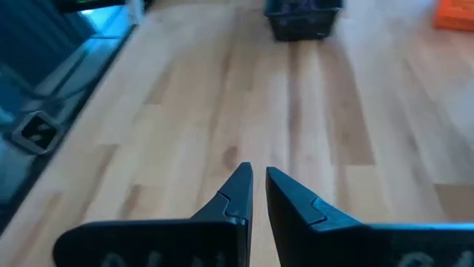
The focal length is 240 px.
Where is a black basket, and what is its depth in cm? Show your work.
Position in the image: (301, 18)
Edges: (269, 20), (334, 20)
Span in the image = 334 - 269 = 65 px
True span ~ 9.2 cm
Depth = focal length * true span / span in the image = 240 * 9.2 / 65 = 34.0 cm
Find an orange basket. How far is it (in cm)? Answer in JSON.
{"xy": [455, 13], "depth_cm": 31.9}
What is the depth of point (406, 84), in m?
0.295
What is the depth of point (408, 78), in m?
0.300
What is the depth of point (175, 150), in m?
0.297
